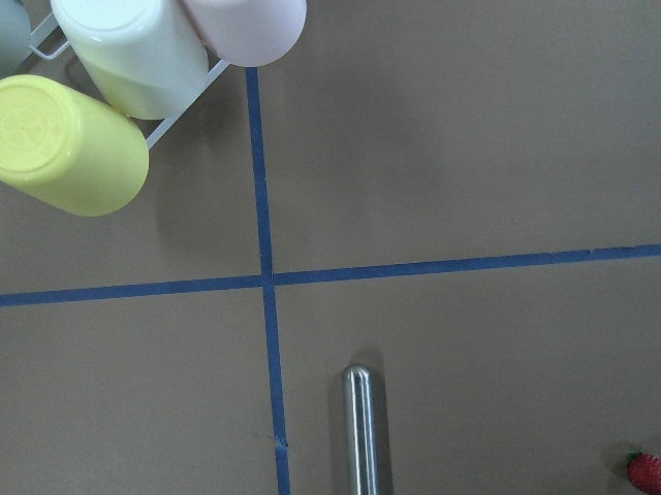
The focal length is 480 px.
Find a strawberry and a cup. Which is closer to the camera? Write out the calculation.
Strawberry: pixel (643, 468), depth ≈ 37.5 cm
Cup: pixel (74, 154), depth ≈ 24.4 cm
Compare the depths: 24.4 < 37.5
Closer to the camera: cup
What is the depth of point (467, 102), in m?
0.394
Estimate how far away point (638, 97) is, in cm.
39.3
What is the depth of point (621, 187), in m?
0.393
